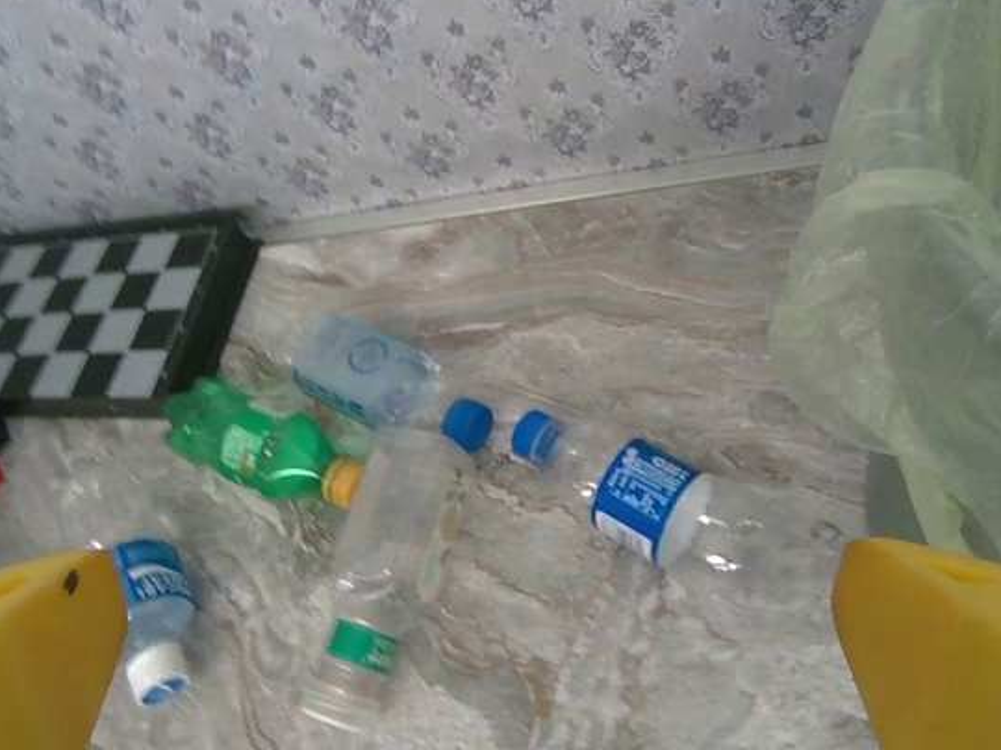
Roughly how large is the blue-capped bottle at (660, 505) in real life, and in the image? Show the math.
Actual size ≈ 15.1 cm
Endpoints: (513, 446), (764, 547)
Size in the image = √((764 − 513)² + (547 − 446)²) = 271 px
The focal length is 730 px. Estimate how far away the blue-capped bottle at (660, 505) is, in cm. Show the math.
Depth = focal length × actual size / size in the image = 730 × 15.1 / 271 = 40.7 cm
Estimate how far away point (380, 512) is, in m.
0.417
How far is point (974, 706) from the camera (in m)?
0.070
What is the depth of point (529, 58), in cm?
51.8
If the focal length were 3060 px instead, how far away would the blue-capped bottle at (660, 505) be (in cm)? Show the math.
Depth = focal length × actual size / size in the image = 3060 × 15.1 / 271 = 170.5 cm
